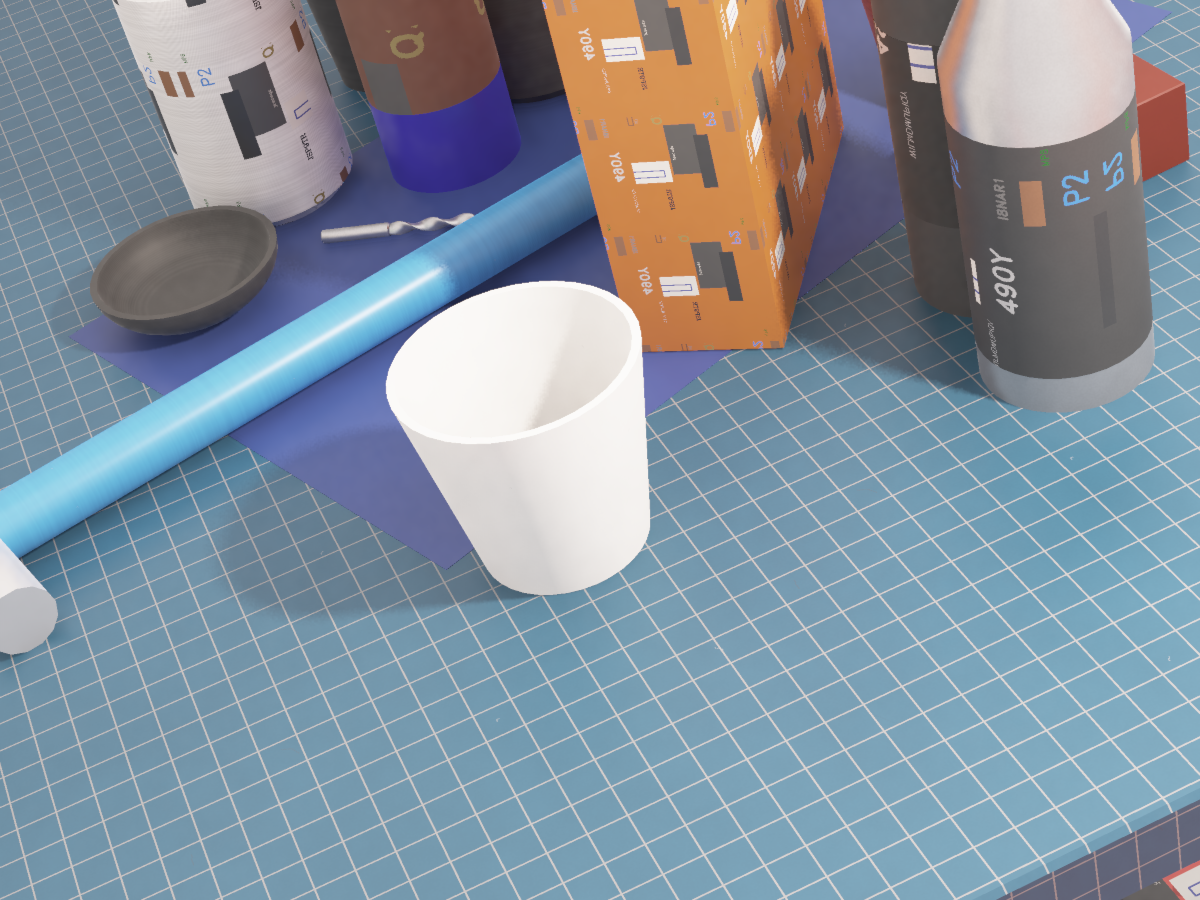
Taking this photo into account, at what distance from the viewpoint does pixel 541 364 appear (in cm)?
76.8

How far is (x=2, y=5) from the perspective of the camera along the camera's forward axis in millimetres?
1224

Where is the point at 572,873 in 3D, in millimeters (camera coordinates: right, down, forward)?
(-8, 125, 653)

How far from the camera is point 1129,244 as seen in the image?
2.402 feet

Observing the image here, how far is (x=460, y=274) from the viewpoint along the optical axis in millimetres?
886

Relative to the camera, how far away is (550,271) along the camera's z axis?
901 millimetres

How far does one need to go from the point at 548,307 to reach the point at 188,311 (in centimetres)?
20.4

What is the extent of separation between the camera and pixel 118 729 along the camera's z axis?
745 millimetres

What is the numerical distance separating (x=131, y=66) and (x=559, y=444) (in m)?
0.526

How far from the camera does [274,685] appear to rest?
29.32 inches

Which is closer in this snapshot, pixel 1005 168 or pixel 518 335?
pixel 1005 168

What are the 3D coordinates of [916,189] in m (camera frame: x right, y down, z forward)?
(0.114, -0.093, 0.795)

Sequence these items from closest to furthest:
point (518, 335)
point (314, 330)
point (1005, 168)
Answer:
point (1005, 168) → point (518, 335) → point (314, 330)

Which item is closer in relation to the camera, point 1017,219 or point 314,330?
point 1017,219

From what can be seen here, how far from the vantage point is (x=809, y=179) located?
0.872 meters

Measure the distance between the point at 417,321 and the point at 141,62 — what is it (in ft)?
0.553

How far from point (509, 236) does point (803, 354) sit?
0.466ft

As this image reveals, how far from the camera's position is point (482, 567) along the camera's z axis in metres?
0.768

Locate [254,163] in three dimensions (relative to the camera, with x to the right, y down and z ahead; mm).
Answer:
(-148, -123, 949)

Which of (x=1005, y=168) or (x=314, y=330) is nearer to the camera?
(x=1005, y=168)

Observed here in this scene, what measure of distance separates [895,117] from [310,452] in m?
0.252

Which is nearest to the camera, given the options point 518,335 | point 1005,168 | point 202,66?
point 1005,168

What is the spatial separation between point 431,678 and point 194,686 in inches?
3.36
